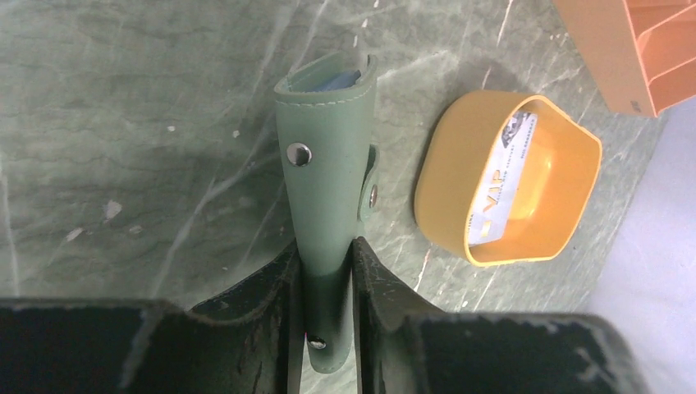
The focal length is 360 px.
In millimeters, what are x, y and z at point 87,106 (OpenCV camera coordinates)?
(-77, -28, 104)

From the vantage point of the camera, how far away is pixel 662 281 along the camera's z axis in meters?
0.645

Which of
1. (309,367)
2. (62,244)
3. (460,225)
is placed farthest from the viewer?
(309,367)

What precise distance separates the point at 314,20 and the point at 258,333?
0.404 ft

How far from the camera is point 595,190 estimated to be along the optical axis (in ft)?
1.524

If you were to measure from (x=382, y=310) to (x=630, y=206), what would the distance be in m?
0.819

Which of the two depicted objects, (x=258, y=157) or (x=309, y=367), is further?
(x=309, y=367)

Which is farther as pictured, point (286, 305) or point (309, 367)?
point (309, 367)

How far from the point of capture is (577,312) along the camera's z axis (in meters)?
0.642

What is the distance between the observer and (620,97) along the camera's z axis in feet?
1.159

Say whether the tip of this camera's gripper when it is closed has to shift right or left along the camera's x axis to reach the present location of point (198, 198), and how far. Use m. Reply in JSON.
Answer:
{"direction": "left", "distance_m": 0.050}

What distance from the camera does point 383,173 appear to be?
19.4 cm

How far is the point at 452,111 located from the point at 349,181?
0.120 metres

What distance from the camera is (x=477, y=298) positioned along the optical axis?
1.084ft

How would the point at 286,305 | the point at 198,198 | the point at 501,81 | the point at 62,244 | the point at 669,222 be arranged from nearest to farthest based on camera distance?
the point at 286,305, the point at 62,244, the point at 198,198, the point at 501,81, the point at 669,222

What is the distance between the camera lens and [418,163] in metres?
0.210

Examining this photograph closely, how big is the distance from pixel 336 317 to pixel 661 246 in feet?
2.577

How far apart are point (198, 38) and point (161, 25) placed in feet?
0.037

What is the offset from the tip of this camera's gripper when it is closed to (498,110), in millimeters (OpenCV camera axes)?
(83, -63, 30)

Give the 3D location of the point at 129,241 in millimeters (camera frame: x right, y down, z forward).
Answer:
(-77, 15, 123)

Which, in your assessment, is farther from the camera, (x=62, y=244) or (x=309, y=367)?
(x=309, y=367)

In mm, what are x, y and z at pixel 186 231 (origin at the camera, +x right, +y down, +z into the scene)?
(-62, 12, 135)

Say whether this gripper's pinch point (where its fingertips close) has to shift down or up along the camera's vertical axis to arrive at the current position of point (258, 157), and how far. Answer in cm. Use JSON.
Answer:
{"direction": "up", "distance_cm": 3.5}

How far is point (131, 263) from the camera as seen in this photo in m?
0.126

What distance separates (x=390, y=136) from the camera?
18.8 cm

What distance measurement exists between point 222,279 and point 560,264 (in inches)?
18.39

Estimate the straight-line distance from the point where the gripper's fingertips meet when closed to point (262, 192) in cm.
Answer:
3.6
